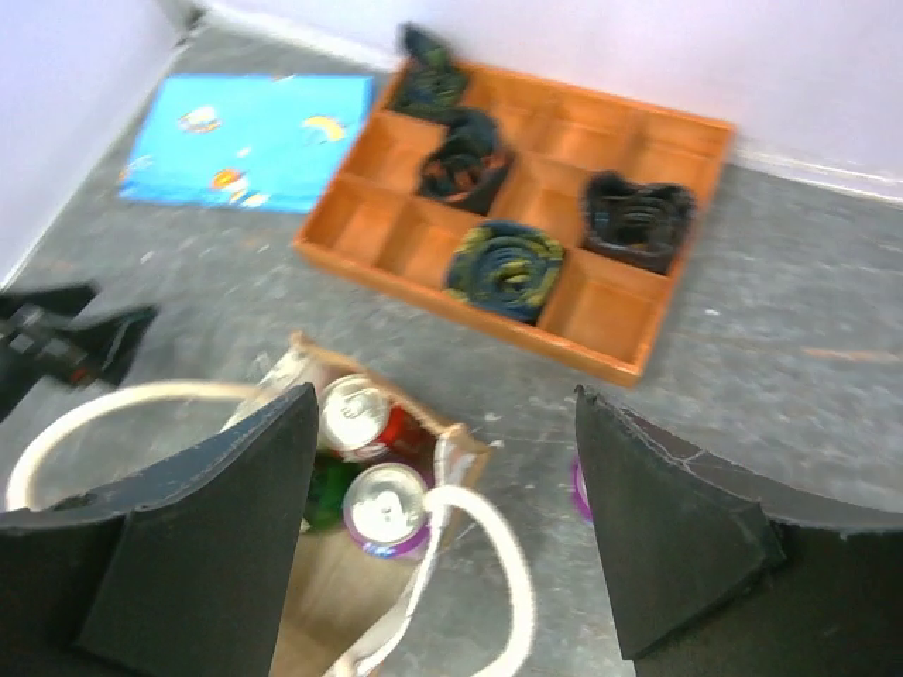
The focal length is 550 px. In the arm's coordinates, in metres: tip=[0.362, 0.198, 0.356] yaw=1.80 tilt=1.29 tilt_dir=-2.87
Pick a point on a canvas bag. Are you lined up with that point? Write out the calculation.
Canvas bag: at (353, 600)
Where the gripper would land if lowered vertically: (515, 517)
Error right in the picture ≈ -0.136 m
Error up in the picture ≈ -0.064 m
Picture right, in the arm's axes = (cos(yaw), sin(yaw)) = (cos(1.80), sin(1.80)) = (-0.227, 0.974)
Picture up, in the arm's axes = (-sin(yaw), cos(yaw)) = (-0.974, -0.227)
Move = error right · picture right + error up · picture up = -0.136 · (-0.227, 0.974) + (-0.064) · (-0.974, -0.227) = (0.093, -0.118) m
Target = tip + move = (0.362, 0.198) + (0.093, -0.118) = (0.455, 0.080) m
Distance to move = √(0.093² + (-0.118)²) = 0.150 m
Lined up (within 0.02 m)? 0.150 ≥ 0.02, so no
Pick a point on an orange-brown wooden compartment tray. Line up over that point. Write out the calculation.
Orange-brown wooden compartment tray: at (387, 239)
Where the gripper would land if lowered vertically: (515, 517)
Error right in the picture ≈ -0.106 m
Error up in the picture ≈ 0.253 m
Picture right, in the arm's axes = (cos(yaw), sin(yaw)) = (cos(1.80), sin(1.80)) = (-0.227, 0.974)
Picture up, in the arm's axes = (-sin(yaw), cos(yaw)) = (-0.974, -0.227)
Move = error right · picture right + error up · picture up = -0.106 · (-0.227, 0.974) + 0.253 · (-0.974, -0.227) = (-0.222, -0.161) m
Target = tip + move = (0.362, 0.198) + (-0.222, -0.161) = (0.140, 0.037) m
Distance to move = √((-0.222)² + (-0.161)²) = 0.274 m
Lined up before the move (within 0.02 m)? 0.274 ≥ 0.02, so no
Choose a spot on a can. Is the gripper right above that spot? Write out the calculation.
Can: at (384, 501)
Where the gripper would land if lowered vertically: (515, 517)
Error right in the picture ≈ -0.080 m
Error up in the picture ≈ 0.002 m
Picture right, in the arm's axes = (cos(yaw), sin(yaw)) = (cos(1.80), sin(1.80)) = (-0.227, 0.974)
Picture up, in the arm's axes = (-sin(yaw), cos(yaw)) = (-0.974, -0.227)
Move = error right · picture right + error up · picture up = -0.080 · (-0.227, 0.974) + 0.002 · (-0.974, -0.227) = (0.016, -0.078) m
Target = tip + move = (0.362, 0.198) + (0.016, -0.078) = (0.378, 0.120) m
Distance to move = √(0.016² + (-0.078)²) = 0.080 m
Lined up (within 0.02 m)? 0.080 ≥ 0.02, so no
